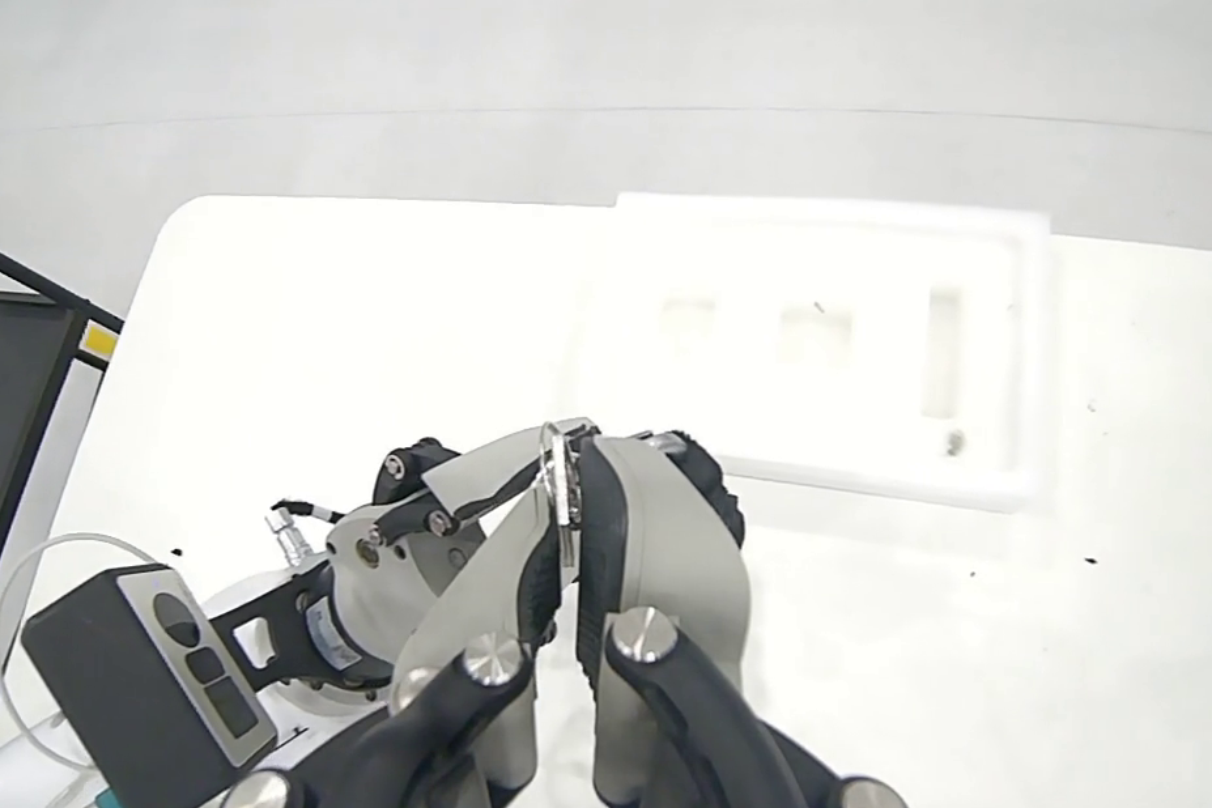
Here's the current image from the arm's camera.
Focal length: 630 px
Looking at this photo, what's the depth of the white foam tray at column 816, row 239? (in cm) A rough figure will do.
Depth: 45 centimetres.

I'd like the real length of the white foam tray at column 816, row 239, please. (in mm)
My estimate is 305 millimetres.

